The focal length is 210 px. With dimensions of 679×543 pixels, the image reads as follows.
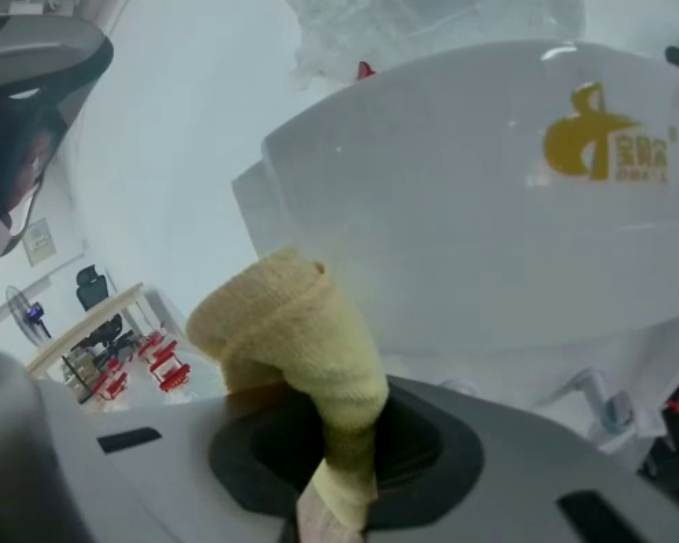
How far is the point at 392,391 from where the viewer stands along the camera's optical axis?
0.081 metres

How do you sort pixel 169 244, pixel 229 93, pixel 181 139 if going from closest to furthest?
pixel 229 93 < pixel 181 139 < pixel 169 244

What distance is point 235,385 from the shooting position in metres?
0.081

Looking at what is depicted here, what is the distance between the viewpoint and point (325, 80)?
0.893ft

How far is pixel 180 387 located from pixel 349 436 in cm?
67.8

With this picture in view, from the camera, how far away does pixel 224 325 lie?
0.075 meters

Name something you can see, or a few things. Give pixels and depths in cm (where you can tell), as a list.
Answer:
- white water dispenser [499,243]
- yellow cloth [292,333]: 7.1 cm

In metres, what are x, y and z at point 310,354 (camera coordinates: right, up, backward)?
(-0.010, -0.030, -0.071)

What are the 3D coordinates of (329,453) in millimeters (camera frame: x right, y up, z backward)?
(-6, -90, -83)

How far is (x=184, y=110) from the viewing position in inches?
15.51

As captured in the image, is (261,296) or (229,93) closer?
(261,296)

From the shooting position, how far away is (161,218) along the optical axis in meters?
0.617

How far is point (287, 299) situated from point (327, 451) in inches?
3.20

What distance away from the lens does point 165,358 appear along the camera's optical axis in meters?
0.566

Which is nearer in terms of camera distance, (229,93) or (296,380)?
(296,380)

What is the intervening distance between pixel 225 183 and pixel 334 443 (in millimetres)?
532

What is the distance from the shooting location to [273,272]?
0.076 meters

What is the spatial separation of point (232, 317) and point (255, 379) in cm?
3.1
